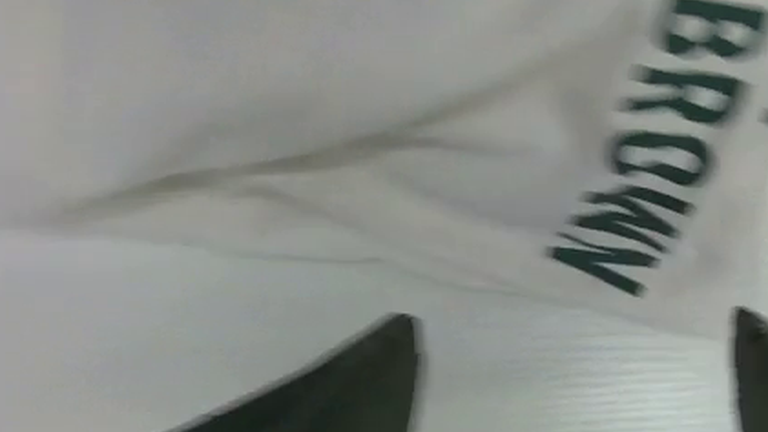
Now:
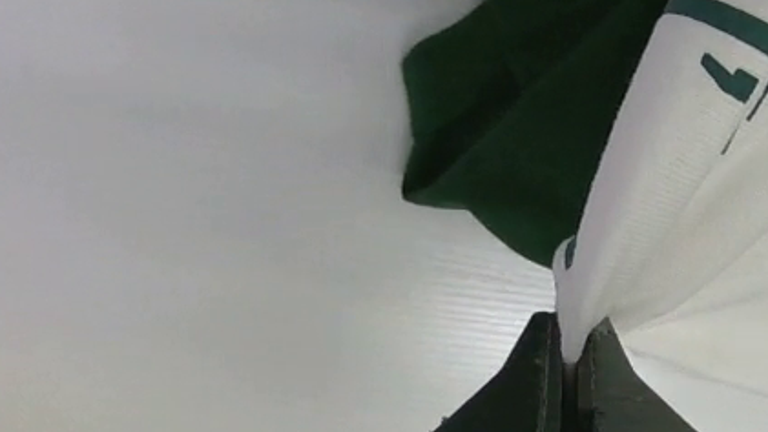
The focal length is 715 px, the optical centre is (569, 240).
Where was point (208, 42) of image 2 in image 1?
out of view
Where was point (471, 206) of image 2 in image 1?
moved
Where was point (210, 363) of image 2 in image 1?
out of view
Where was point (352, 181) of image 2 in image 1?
[115, 316]
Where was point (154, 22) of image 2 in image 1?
out of view
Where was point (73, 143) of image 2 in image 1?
out of view
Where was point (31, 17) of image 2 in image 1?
out of view
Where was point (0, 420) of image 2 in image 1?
out of view
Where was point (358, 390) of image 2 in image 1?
out of view
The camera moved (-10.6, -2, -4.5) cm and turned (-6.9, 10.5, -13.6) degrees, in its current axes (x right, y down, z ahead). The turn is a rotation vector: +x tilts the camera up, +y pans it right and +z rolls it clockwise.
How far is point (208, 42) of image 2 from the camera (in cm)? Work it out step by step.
Same point in image 1: out of view, so can't triangulate
Depth by eye ≈ 21.2 cm
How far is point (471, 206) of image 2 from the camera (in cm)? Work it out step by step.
Same point in image 1: it moved, so can't triangulate
Depth by eye ≈ 24.1 cm
